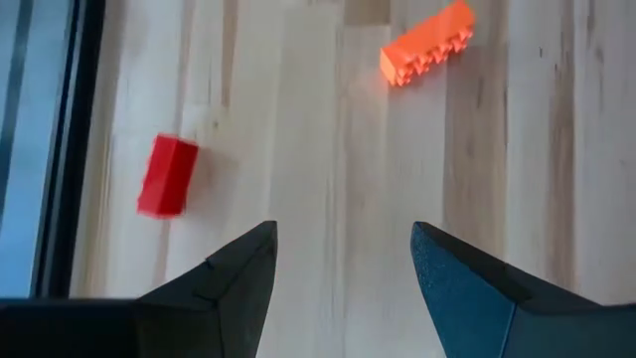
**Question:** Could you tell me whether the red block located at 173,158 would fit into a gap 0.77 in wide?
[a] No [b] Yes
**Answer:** a

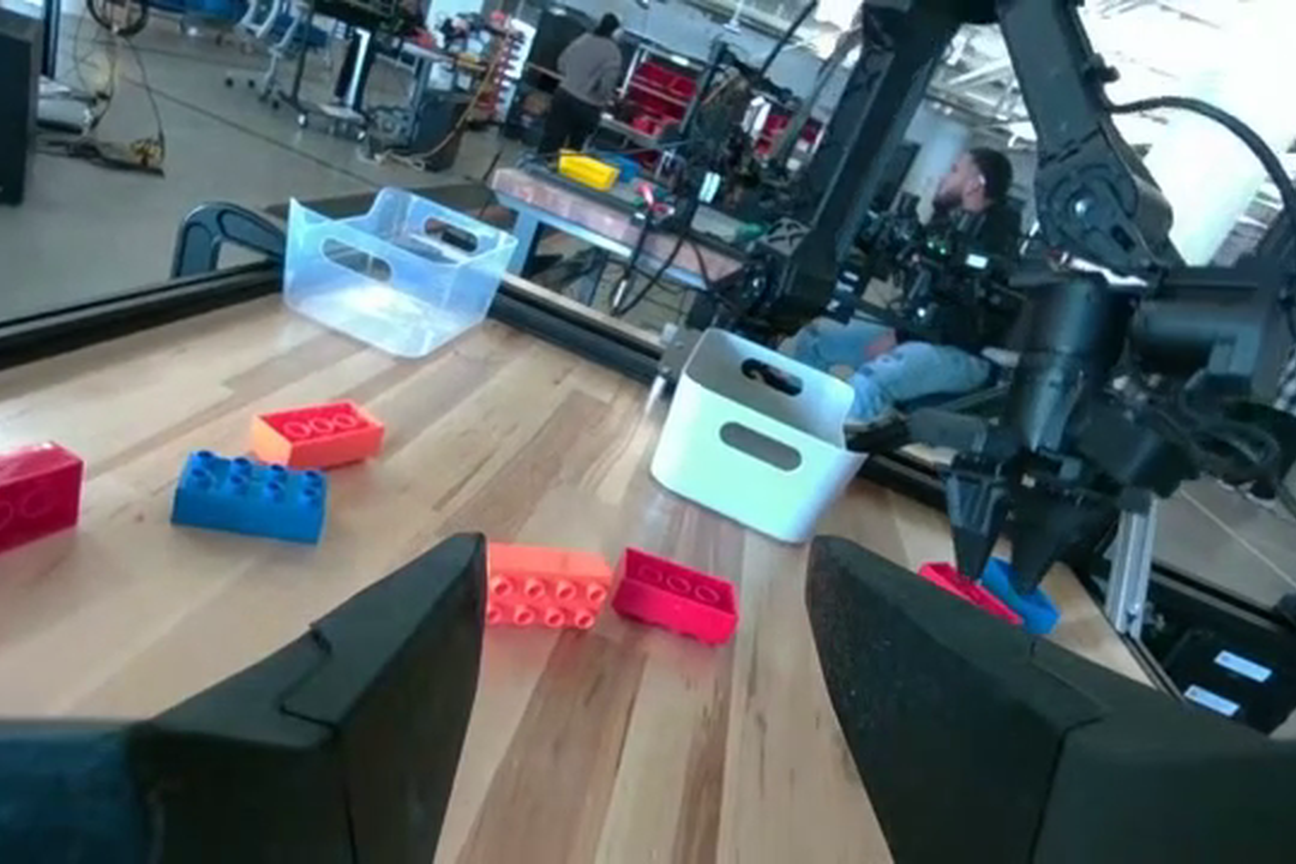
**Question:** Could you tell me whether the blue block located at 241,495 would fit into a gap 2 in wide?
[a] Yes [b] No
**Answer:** a

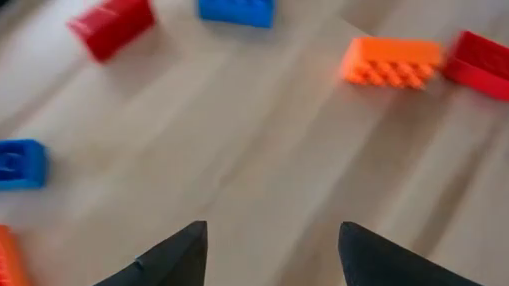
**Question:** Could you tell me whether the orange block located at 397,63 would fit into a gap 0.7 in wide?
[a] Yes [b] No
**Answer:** b

